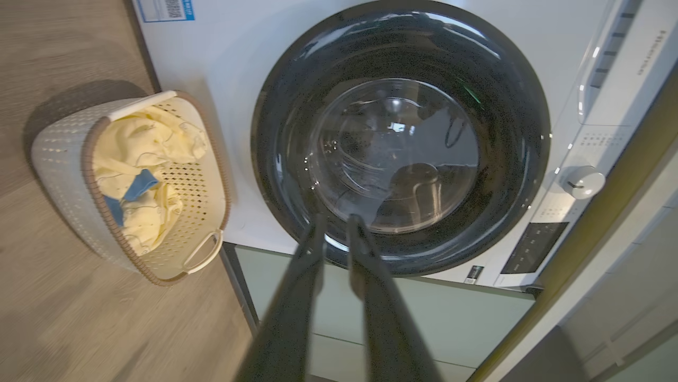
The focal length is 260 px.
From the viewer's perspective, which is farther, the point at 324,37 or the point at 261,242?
the point at 261,242

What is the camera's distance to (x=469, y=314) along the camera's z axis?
64.8 centimetres

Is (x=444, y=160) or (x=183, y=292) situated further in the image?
(x=183, y=292)

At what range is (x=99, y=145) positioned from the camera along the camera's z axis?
1.145 feet

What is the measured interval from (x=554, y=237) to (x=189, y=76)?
2.452ft

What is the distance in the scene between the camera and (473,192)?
46.1 cm

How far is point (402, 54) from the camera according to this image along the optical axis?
359 mm

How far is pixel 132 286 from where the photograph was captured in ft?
1.654

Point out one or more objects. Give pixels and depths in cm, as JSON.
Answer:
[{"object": "door", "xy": [402, 138], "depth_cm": 45.6}]

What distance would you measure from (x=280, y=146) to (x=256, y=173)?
7.9 centimetres

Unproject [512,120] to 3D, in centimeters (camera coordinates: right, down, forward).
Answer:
(24.9, -9.4, 36.9)

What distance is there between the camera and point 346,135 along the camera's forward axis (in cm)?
47.2

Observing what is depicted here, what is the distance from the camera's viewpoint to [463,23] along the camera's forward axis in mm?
314

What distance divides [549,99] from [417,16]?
22.3cm

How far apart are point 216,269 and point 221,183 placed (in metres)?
0.386

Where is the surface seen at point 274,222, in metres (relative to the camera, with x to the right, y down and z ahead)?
(-0.155, 0.088, 0.619)

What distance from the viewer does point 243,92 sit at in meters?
0.457

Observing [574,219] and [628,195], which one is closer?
[628,195]
